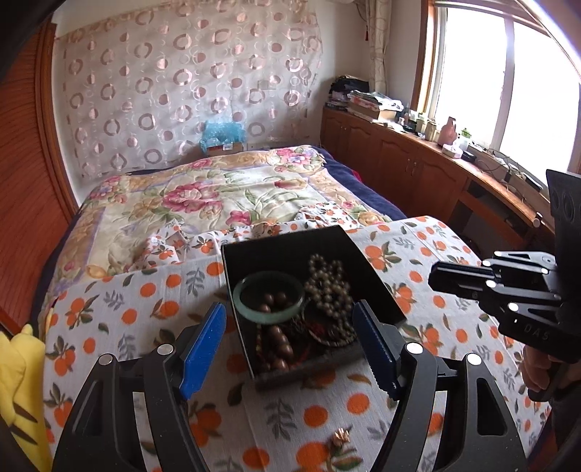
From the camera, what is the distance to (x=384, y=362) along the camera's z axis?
0.071 m

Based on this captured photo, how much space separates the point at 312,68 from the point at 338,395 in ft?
7.273

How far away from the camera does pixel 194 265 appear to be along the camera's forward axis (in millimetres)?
252

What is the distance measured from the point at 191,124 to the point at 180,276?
1.801 metres

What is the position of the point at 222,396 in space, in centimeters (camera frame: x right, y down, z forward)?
(-5.7, 12.6, 15.1)

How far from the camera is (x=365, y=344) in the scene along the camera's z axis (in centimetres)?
9.1

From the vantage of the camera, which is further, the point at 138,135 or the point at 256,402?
the point at 138,135

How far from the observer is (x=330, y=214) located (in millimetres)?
834

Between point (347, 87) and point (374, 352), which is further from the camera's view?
point (347, 87)

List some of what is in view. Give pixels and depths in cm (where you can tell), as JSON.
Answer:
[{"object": "black box", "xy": [377, 287], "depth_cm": 18.7}, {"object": "jade bangle", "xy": [269, 297]}]

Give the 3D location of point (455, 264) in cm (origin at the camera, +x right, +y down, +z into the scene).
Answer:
(12.8, 1.3, 13.9)

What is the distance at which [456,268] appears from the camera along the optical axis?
13.3cm

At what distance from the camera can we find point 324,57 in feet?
4.874

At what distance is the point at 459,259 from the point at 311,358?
1.002 ft

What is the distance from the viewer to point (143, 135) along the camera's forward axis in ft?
4.483

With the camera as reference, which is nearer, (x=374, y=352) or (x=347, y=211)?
(x=374, y=352)

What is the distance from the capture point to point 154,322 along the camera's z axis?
0.192 m

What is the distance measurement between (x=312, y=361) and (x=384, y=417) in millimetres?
104
